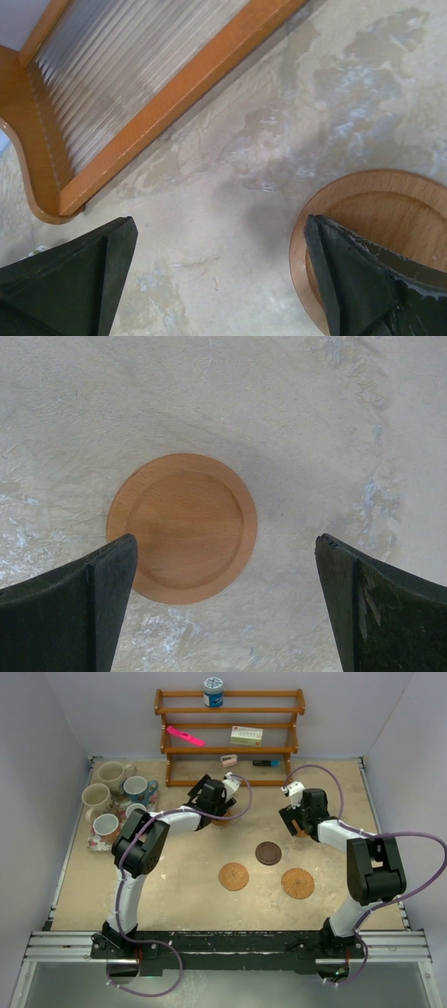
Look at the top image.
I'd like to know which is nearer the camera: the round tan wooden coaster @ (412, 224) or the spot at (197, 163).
the round tan wooden coaster @ (412, 224)

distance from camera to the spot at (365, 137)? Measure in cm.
roughly 14.5 centimeters

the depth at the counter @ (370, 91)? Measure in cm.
roughly 14.5 centimeters

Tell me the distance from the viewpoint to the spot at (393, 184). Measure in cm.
roughly 13.3 centimeters

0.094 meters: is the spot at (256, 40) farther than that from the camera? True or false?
true

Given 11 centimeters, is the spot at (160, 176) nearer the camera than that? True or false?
false

